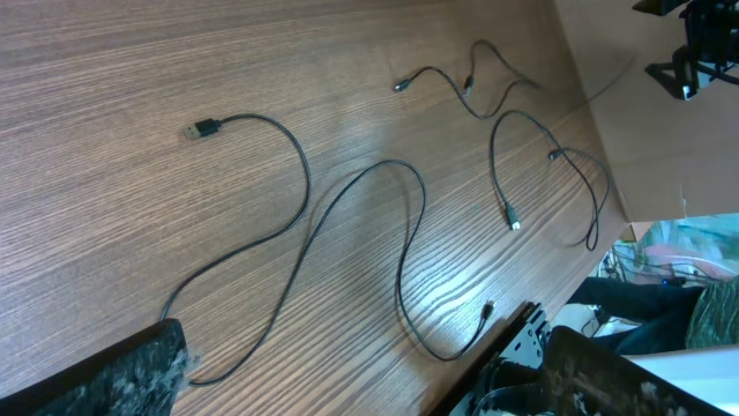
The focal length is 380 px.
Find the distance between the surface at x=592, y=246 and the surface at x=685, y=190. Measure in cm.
Around 20.6 cm.
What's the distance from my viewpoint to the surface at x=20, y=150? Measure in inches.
Around 11.3 in.
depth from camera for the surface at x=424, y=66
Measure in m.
Around 0.528 m.
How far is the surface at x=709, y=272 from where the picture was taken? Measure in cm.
Around 184.1 cm.
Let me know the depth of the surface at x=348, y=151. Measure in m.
Around 0.445 m.
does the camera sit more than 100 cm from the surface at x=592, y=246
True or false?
False.
